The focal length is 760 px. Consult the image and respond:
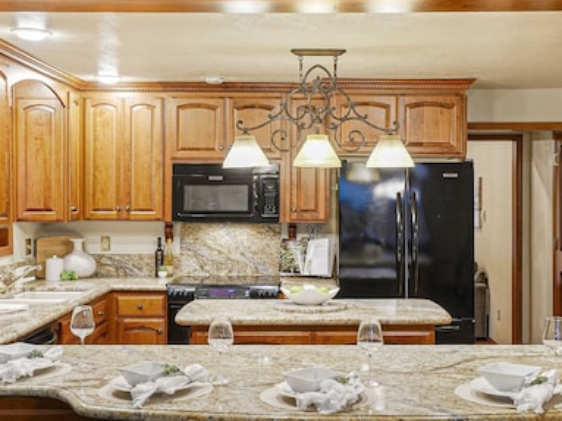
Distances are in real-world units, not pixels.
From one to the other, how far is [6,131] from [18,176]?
542 mm

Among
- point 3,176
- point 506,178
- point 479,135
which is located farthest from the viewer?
point 506,178

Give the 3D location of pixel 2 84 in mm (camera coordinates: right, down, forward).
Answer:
(-1586, -718, 4429)

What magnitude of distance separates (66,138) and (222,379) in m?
3.40

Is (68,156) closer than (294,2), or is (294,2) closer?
(294,2)

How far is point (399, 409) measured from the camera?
6.80 feet

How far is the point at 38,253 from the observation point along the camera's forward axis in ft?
18.7

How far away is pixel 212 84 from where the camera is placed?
551 centimetres

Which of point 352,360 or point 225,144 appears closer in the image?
point 352,360

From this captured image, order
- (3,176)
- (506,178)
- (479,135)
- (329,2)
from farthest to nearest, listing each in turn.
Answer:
(506,178)
(479,135)
(3,176)
(329,2)

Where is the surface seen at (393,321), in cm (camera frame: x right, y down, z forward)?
(56, 55, 370)

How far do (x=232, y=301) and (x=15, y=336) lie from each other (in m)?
1.22

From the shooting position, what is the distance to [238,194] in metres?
5.57

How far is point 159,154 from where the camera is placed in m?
5.62

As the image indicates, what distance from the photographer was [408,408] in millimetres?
2086

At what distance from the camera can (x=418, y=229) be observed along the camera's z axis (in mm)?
5070

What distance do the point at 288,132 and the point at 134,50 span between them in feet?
4.89

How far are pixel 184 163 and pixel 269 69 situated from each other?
108cm

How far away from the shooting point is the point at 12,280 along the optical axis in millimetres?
5097

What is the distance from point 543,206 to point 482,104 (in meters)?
1.77

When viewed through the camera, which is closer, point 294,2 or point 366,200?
point 294,2

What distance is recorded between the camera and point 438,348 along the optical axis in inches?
117

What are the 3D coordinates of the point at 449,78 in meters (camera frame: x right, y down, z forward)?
(1.18, -0.92, 5.25)
